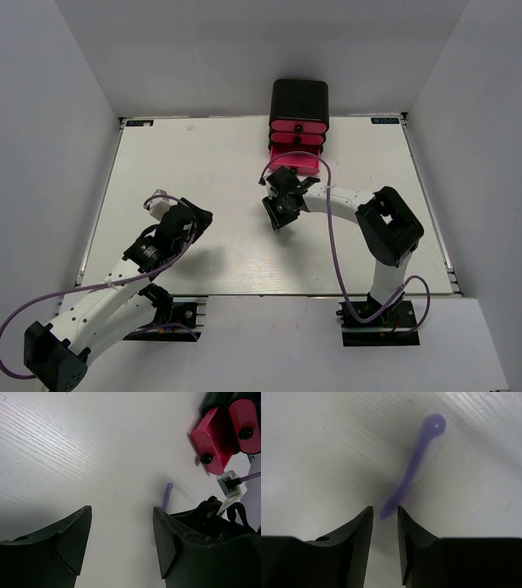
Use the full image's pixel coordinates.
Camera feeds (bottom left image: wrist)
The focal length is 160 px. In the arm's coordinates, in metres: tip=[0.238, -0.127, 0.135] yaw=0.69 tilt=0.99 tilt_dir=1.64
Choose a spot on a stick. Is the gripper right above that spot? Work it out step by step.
Stick: pixel (167, 496)
Spot straight below the gripper: (71, 494)
Error right in the picture ≈ 0.227 m
Error up in the picture ≈ -0.025 m
Picture right, in the arm's axes = (cos(yaw), sin(yaw)) = (cos(0.69), sin(0.69)) = (0.771, 0.637)
Picture up, in the arm's axes = (-sin(yaw), cos(yaw)) = (-0.637, 0.771)
Move = error right × picture right + error up × picture up = 0.227 × (0.771, 0.637) + (-0.025) × (-0.637, 0.771) = (0.191, 0.125) m
New position = tip + move = (0.238, -0.127) + (0.191, 0.125) = (0.429, -0.002) m
Length of the move = √(0.191² + 0.125²) = 0.228 m
Lined up (within 0.02 m)? 0.228 ≥ 0.02, so no
